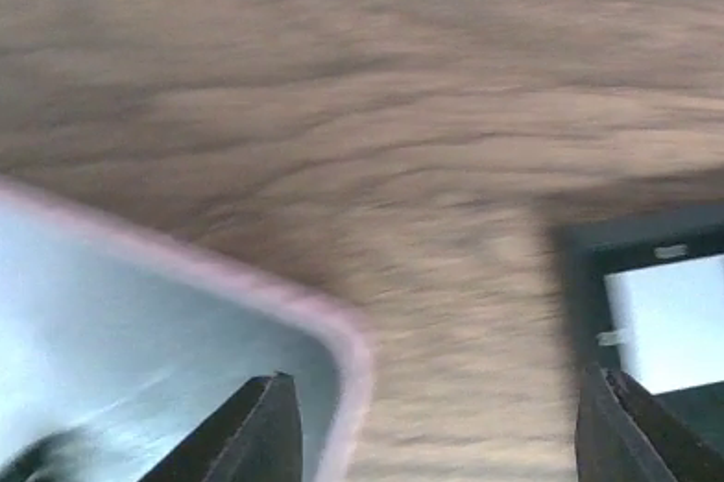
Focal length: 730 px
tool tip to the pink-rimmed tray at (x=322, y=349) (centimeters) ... 11
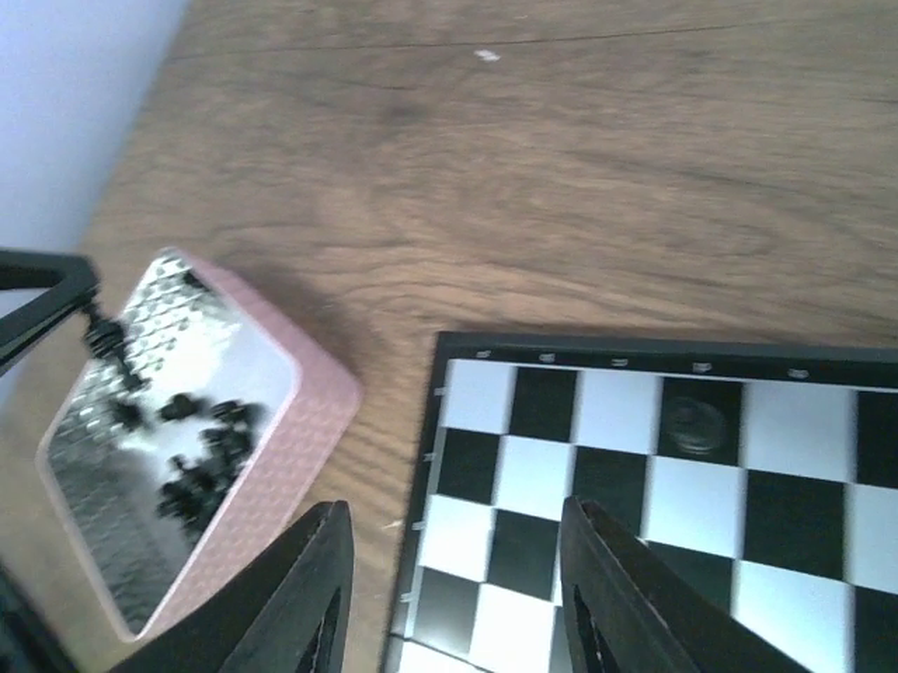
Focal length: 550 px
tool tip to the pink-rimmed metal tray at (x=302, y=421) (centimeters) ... 20
